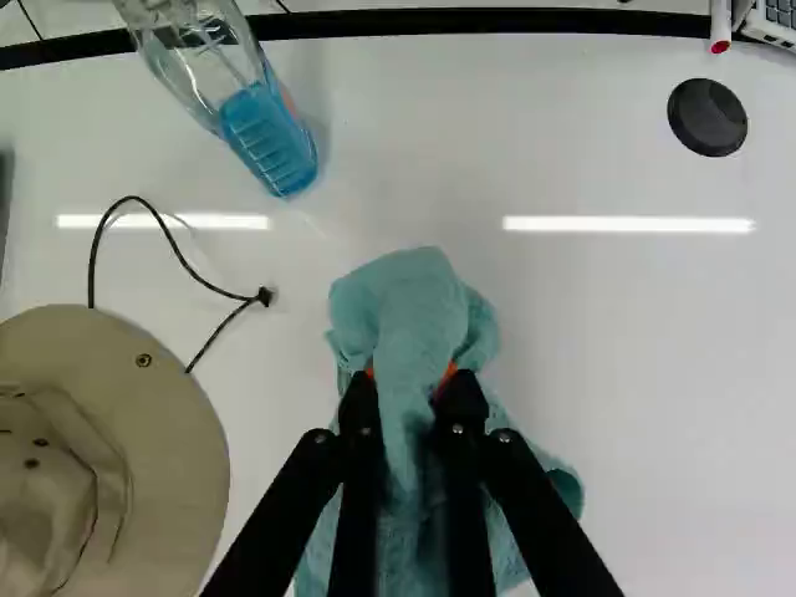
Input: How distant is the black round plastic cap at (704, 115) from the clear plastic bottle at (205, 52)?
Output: about 0.448 m
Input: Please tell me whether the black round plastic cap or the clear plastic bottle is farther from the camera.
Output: the black round plastic cap
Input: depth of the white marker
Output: about 0.288 m
